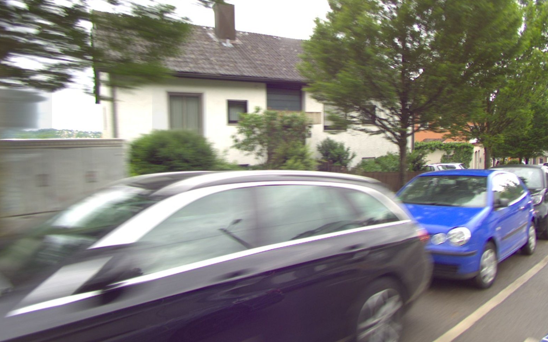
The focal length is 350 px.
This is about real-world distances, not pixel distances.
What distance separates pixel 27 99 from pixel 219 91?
10279 millimetres

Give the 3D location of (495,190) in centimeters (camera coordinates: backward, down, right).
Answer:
(-503, 27, 320)

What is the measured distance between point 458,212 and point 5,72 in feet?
19.1

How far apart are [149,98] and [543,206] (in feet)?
40.4

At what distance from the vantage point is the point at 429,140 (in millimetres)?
29500

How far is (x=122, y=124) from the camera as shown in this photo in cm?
1275

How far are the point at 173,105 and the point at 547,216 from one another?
12.2 metres

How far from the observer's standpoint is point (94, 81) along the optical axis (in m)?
4.02

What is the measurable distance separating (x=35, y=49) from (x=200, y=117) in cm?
1056

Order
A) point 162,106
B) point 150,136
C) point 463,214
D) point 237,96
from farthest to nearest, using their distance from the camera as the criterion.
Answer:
1. point 237,96
2. point 162,106
3. point 150,136
4. point 463,214

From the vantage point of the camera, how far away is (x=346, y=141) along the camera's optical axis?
694 inches

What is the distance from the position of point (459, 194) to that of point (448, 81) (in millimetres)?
4812

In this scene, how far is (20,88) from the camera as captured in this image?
4.49 m

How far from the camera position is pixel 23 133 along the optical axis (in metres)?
6.02

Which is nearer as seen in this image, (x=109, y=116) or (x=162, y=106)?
(x=109, y=116)

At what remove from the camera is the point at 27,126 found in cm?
601

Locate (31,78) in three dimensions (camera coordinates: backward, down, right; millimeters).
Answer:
(-4650, -1191, -3241)

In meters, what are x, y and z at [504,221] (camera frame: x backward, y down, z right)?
(-4.76, 0.66, 3.15)

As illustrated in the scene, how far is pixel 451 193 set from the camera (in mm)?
6334

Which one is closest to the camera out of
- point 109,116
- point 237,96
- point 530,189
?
point 530,189

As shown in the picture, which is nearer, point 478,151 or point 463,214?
point 463,214

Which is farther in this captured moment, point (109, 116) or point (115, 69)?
point (109, 116)

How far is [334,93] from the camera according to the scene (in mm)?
7600
